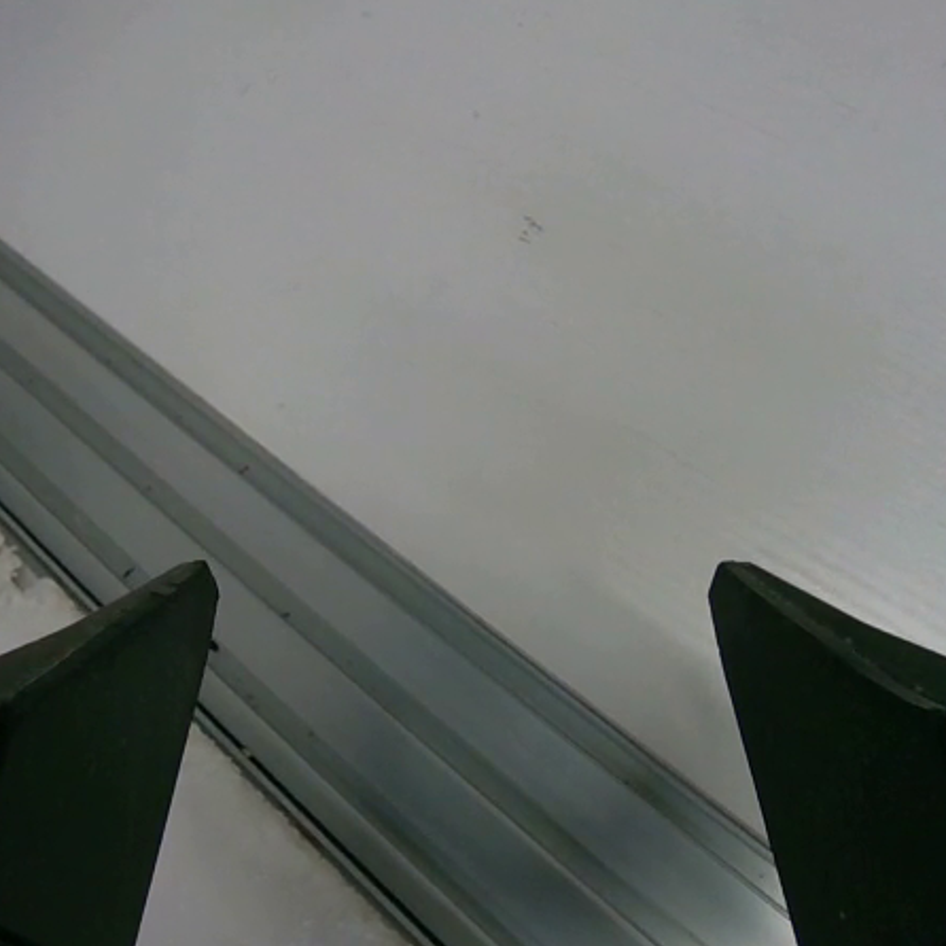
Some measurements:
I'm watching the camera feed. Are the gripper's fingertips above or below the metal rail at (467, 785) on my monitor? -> In the photo, the gripper's fingertips are above the metal rail at (467, 785).
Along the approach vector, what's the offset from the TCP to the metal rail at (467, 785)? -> Something like 0.6 cm.
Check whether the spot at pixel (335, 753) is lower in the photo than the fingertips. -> Yes.
